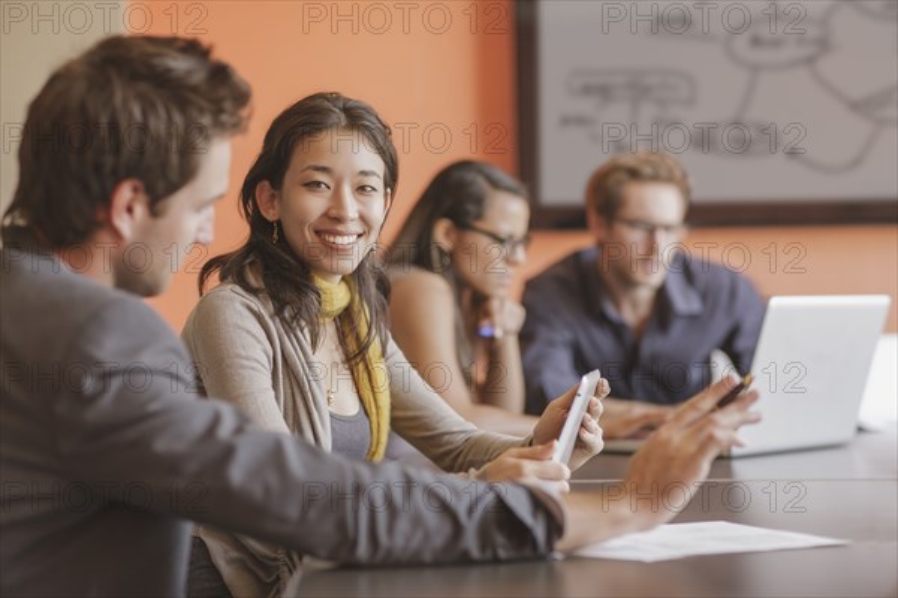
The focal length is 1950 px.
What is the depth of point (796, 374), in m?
2.731
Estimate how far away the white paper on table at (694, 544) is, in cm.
197.0
